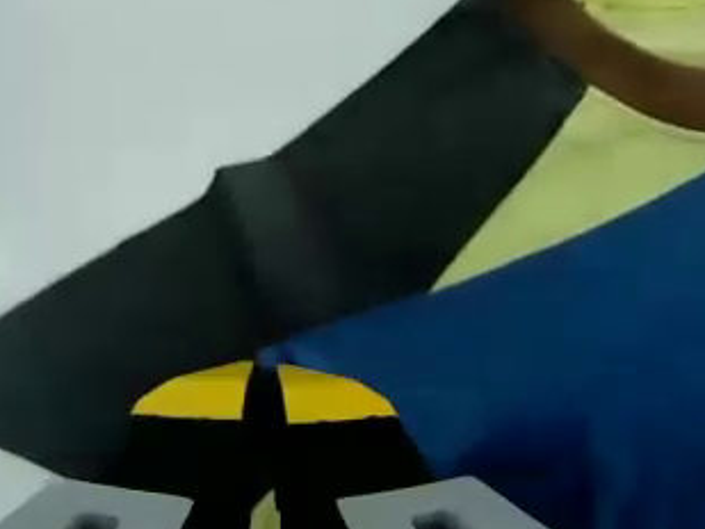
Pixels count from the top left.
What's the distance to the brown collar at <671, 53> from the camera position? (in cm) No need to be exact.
11 centimeters.
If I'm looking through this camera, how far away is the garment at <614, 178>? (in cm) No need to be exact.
12 centimeters.
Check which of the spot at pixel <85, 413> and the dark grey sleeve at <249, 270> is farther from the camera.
The spot at pixel <85, 413>.
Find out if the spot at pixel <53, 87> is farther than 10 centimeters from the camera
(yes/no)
Yes.
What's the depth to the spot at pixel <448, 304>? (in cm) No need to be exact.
14 centimeters.
